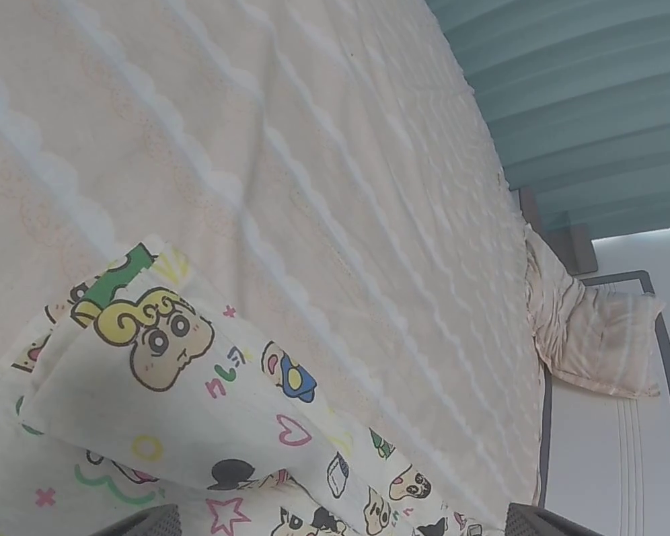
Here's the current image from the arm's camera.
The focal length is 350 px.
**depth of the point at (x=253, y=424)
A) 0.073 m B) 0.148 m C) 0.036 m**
B

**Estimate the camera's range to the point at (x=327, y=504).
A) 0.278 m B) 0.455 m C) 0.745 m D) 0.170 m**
D

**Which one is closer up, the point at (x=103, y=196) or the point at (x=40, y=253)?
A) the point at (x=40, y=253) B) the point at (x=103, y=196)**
A

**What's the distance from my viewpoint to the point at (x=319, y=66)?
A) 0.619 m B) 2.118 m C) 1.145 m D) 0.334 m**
D

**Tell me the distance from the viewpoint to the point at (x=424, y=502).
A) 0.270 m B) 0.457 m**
A

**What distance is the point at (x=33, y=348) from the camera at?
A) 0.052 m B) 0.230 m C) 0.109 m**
C

